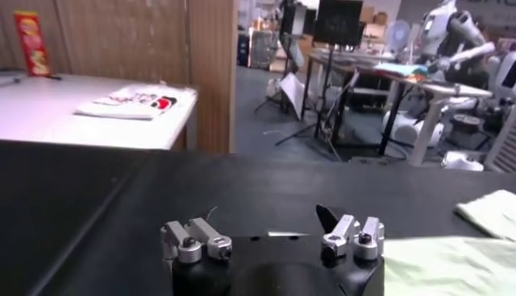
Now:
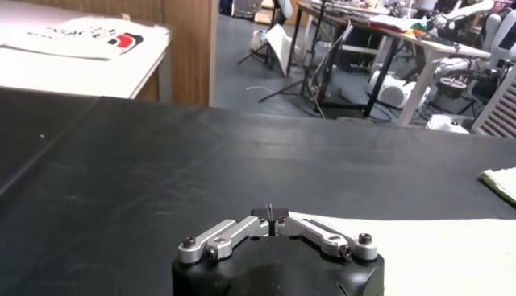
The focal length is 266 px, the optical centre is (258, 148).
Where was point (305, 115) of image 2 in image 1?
[319, 156]
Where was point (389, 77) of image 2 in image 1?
[401, 117]
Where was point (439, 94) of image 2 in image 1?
[454, 131]
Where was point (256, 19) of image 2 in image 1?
[271, 69]
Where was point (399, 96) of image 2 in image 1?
[413, 134]
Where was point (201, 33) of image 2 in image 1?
[223, 92]
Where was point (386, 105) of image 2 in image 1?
[400, 144]
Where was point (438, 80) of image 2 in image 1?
[451, 117]
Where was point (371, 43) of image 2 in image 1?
[381, 85]
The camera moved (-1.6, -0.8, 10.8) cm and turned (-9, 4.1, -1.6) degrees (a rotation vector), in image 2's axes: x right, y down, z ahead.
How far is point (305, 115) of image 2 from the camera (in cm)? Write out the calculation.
In image 1: (319, 156)
Lens distortion: small
Without the rotation = (319, 156) rotated by (9, -4.1, 1.6) degrees = (300, 116)
Shift in x = 300 − 305 = -5 px, too small to triangulate
Depth by eye ≈ 225.3 cm
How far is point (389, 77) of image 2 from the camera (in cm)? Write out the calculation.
In image 1: (401, 117)
Lens distortion: small
Without the rotation = (401, 117) rotated by (9, -4.1, 1.6) degrees = (382, 79)
Shift in x = 382 − 389 = -7 px, too small to triangulate
Depth by eye ≈ 268.2 cm
